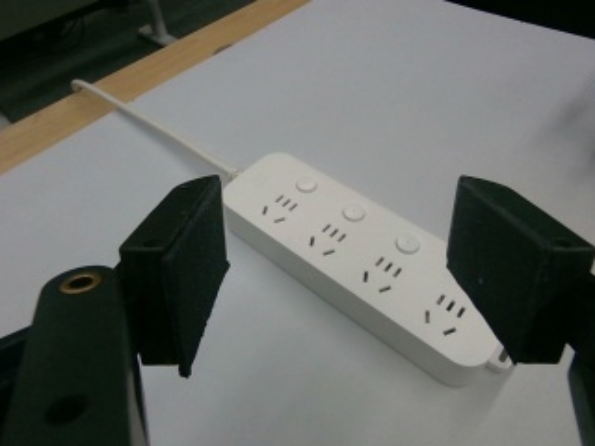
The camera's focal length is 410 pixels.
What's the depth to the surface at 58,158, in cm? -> 37.3
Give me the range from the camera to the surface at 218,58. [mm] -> 471
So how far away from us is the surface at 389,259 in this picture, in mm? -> 254
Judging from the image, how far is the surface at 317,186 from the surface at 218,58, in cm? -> 26.3
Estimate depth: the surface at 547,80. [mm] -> 415
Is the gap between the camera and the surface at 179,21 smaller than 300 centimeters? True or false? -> true
